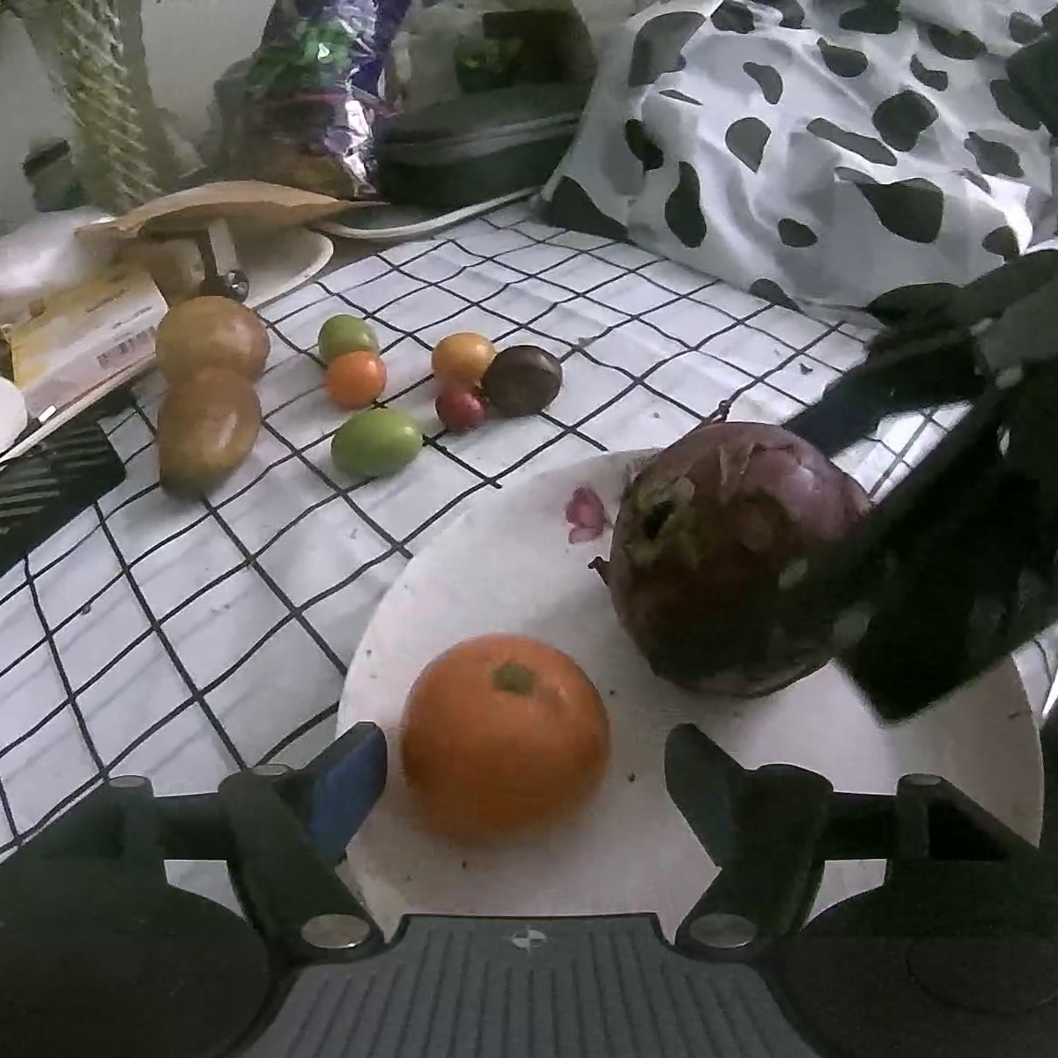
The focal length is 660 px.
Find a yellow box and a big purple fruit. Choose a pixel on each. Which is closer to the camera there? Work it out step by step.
Yellow box: at (84, 331), depth: about 31.5 cm
Big purple fruit: at (736, 565), depth: about 14.4 cm
Compare the depths: 14.4 < 31.5
Answer: big purple fruit
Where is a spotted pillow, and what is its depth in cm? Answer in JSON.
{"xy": [841, 151], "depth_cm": 33.6}
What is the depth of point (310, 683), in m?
0.208
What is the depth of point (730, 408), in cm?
28.4
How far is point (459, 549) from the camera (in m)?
0.204
